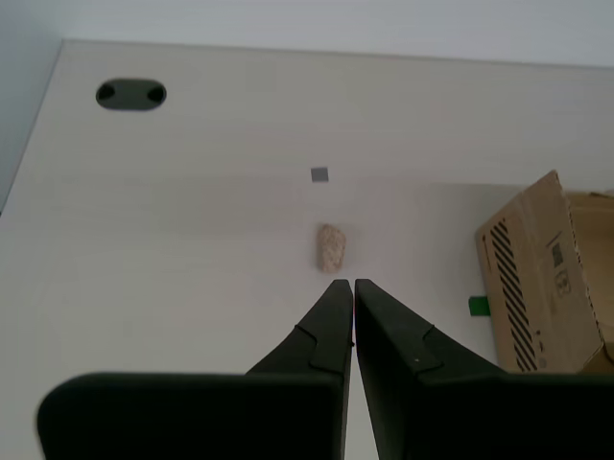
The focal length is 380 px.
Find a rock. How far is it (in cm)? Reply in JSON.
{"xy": [331, 239], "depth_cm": 44.1}
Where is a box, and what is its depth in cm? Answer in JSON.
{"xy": [547, 246], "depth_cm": 34.7}
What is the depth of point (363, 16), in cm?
53.8
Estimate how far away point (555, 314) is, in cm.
33.2
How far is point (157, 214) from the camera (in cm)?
47.3
